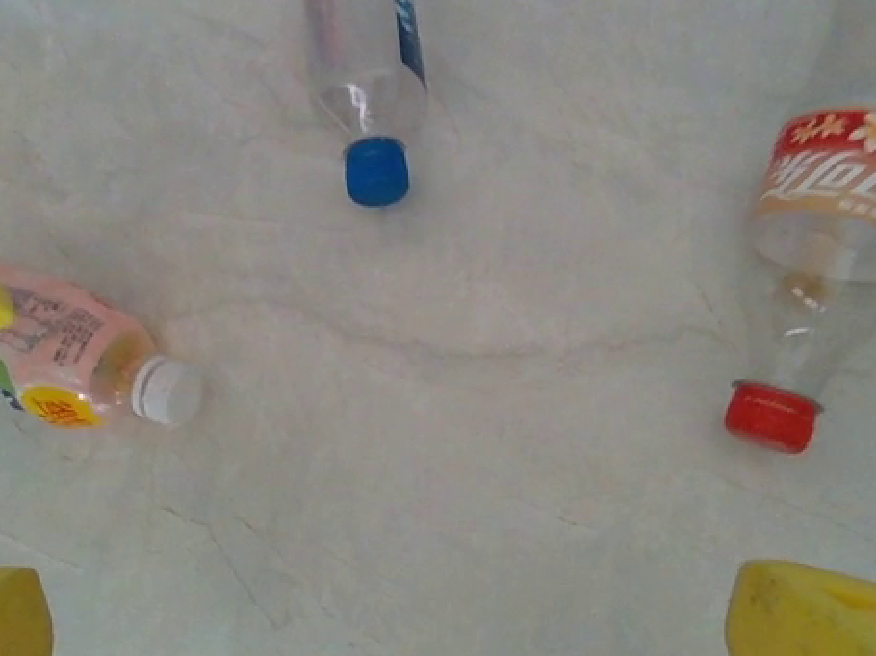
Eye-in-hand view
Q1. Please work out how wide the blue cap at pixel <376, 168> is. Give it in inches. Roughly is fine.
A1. Approximately 1in

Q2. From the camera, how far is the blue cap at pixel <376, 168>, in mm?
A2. Approximately 358mm

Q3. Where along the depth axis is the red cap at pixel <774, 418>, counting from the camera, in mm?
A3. Approximately 276mm

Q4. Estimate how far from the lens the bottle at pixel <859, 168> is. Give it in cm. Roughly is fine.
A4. Approximately 27cm

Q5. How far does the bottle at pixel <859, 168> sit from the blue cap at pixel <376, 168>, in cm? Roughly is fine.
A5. Approximately 20cm

